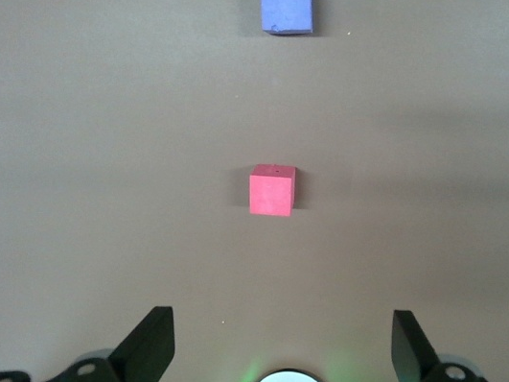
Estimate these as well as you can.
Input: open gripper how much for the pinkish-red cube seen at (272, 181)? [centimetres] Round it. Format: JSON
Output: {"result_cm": 6}
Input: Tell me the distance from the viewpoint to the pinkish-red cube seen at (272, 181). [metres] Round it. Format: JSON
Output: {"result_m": 0.53}
